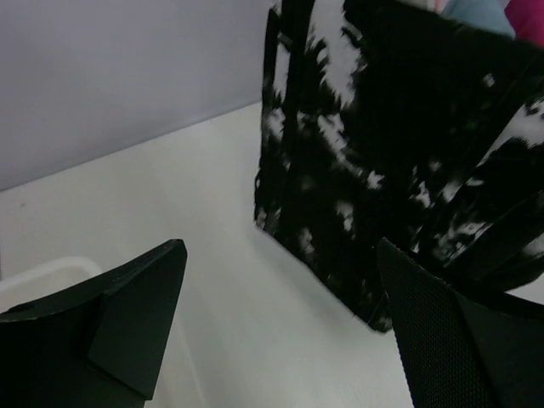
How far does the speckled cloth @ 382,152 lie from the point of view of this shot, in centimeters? Around 25.0 cm.
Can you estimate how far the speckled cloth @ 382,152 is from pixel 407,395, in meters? Around 0.326 m.
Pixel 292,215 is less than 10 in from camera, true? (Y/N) N.
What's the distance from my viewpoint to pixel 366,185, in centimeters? Around 27.5 cm.
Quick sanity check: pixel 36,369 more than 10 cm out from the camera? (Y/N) N.
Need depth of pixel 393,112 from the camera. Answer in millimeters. Around 230 mm.
